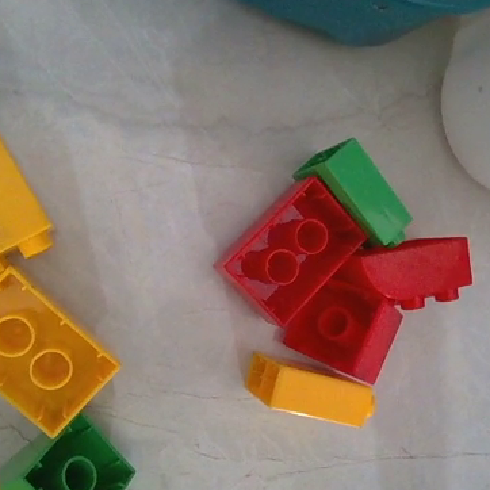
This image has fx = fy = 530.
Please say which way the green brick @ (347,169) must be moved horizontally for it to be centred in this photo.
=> left
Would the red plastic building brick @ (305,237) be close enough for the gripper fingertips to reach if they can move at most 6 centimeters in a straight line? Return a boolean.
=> False
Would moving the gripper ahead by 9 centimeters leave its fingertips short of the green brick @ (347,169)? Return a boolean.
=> True
